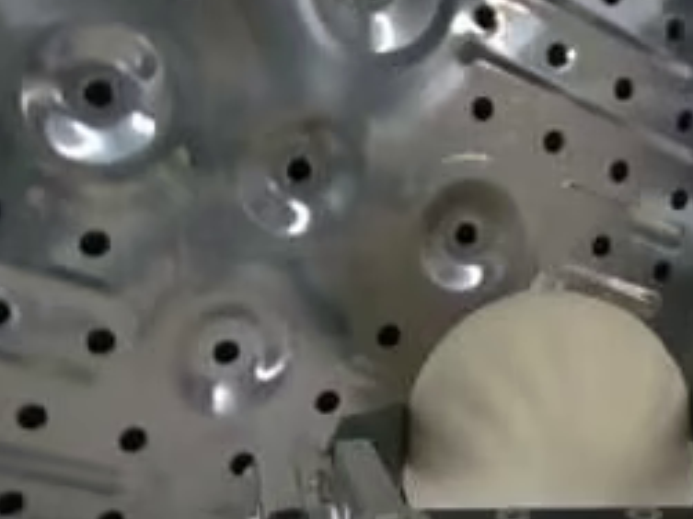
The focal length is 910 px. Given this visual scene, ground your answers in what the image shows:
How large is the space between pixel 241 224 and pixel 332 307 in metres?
0.03

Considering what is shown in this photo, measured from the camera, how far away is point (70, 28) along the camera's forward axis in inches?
8.72

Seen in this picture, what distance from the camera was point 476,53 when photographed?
0.25 metres

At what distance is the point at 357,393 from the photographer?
0.26 meters

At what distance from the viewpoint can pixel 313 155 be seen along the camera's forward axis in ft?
0.79

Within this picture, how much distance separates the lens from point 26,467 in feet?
0.80

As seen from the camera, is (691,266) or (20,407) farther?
(691,266)

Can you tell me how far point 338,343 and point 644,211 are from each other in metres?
0.10

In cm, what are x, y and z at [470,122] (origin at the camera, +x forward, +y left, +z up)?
(25.0, -3.5, 3.8)

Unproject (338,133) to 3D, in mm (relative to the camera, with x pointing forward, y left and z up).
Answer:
(242, 1, 33)

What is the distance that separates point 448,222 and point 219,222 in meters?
0.06

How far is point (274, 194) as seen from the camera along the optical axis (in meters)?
0.24

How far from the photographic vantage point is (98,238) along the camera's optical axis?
23.5 cm

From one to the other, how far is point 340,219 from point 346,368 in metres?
0.04

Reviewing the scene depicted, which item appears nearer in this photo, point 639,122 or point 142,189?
point 142,189

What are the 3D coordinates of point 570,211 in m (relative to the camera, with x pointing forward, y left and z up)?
(0.263, -0.066, 0.014)

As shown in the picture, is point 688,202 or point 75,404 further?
point 688,202

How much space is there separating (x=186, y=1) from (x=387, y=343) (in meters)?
0.11

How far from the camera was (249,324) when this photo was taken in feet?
0.81

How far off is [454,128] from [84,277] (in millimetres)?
101

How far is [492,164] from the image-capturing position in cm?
25.4
